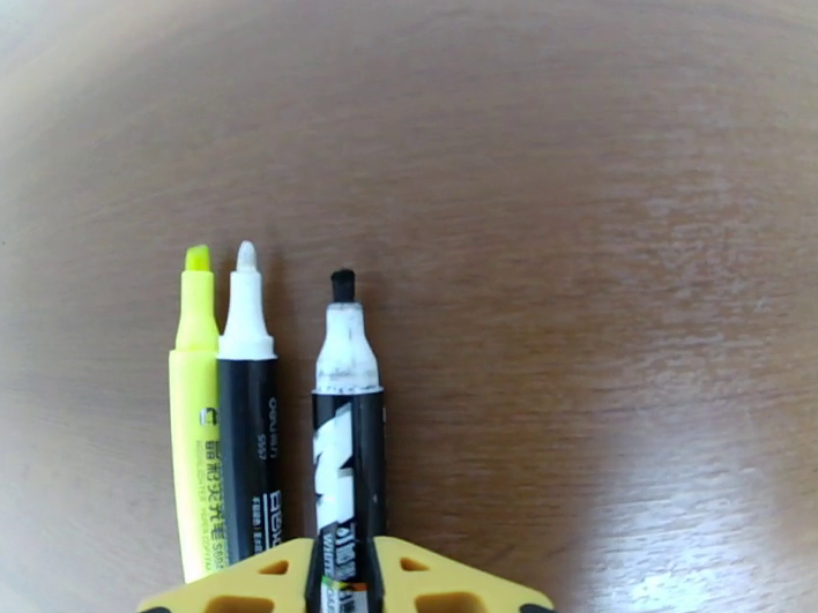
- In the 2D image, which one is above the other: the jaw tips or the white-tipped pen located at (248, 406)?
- the white-tipped pen located at (248, 406)
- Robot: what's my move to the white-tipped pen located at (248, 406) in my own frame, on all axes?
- 24 mm left / 19 mm up / 24 mm forward
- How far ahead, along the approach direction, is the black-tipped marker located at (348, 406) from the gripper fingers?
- 14 mm
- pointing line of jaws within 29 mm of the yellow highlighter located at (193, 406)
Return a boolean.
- false
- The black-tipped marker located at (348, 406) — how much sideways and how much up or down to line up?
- 2 mm left / 27 mm up
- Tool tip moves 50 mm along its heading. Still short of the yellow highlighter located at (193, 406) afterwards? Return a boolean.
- false
